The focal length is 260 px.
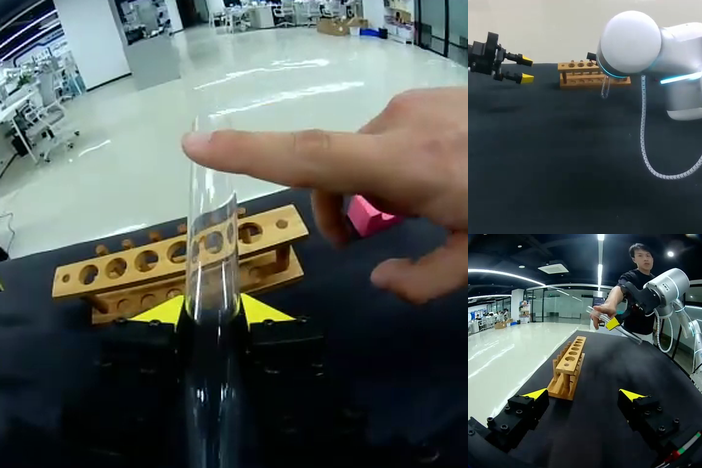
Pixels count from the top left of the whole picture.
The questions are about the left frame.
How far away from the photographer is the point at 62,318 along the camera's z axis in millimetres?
261

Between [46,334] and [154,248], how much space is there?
210 mm

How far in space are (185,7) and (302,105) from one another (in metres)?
5.089

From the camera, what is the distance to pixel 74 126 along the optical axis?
2697 millimetres

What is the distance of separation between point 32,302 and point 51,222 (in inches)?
67.04

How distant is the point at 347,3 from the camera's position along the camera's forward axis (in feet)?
12.995

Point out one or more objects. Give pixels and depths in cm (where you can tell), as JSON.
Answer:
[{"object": "clear glass test tube", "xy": [213, 240]}, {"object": "rack", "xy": [176, 265], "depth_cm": 20.1}, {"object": "small pink block", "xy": [370, 214], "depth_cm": 25.7}]

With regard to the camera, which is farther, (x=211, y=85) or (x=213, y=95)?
(x=211, y=85)

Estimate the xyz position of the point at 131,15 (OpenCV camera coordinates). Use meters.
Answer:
(-2.092, -4.493, 3.557)

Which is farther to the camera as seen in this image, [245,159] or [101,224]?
[101,224]

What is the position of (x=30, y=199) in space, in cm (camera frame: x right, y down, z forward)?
(-187.3, -25.7, 182.2)

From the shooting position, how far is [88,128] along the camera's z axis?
8.448 ft

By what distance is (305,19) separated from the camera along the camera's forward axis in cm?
449.8

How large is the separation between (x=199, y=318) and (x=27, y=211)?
2.446 metres

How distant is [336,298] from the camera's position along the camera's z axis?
24.5 cm

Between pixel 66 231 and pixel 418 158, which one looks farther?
pixel 66 231

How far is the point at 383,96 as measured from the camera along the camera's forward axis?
2141 mm

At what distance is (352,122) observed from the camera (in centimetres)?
188.6
